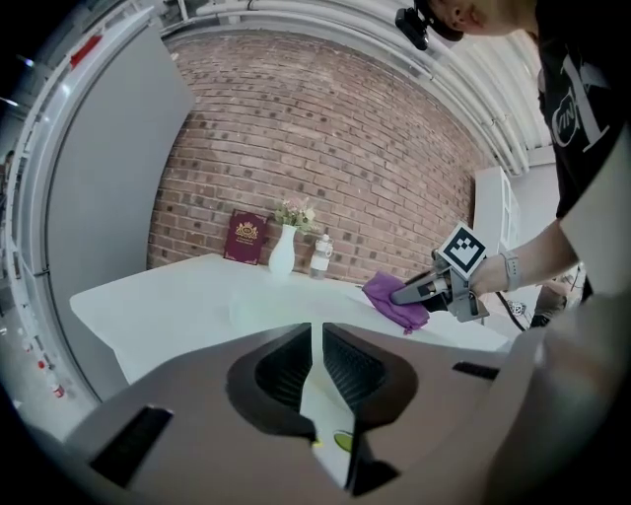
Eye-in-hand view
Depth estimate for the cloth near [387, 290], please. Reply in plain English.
The cloth near [387, 290] lies at roughly 0.282 m from the camera.
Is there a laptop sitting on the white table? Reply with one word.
No
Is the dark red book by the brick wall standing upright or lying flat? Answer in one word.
Upright
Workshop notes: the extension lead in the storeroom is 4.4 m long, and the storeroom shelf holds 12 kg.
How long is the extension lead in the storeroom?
The extension lead in the storeroom is 4.4 m long.
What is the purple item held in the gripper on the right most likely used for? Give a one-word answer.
Wiping
